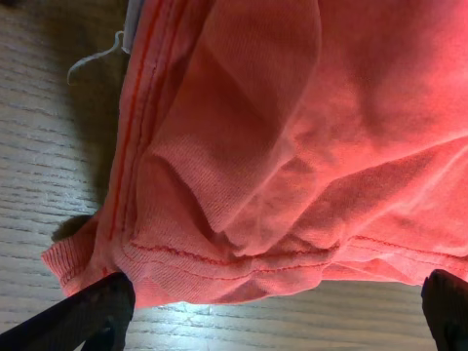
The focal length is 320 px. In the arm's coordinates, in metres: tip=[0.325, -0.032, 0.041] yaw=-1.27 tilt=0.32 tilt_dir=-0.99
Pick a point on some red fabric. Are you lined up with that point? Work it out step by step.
Red fabric: at (353, 145)
Going straight down, the gripper lands at: (254, 238)
Error right in the image ~ 0.043 m
Error up in the image ~ 0.031 m
Image right, in the arm's axes = (cos(yaw), sin(yaw)) = (cos(-1.27), sin(-1.27)) = (0.296, -0.955)
Image up, in the arm's axes = (-sin(yaw), cos(yaw)) = (0.955, 0.296)
Move = error right * image right + error up * image up = 0.043 * (0.296, -0.955) + 0.031 * (0.955, 0.296) = (0.042, -0.032) m
New position = tip + move = (0.325, -0.032) + (0.042, -0.032) = (0.367, -0.064) m
Distance to move = sqrt(0.042**2 + (-0.032)**2) = 0.053 m
Lined up (within 0.02 m)? 0.053 >= 0.02, so no
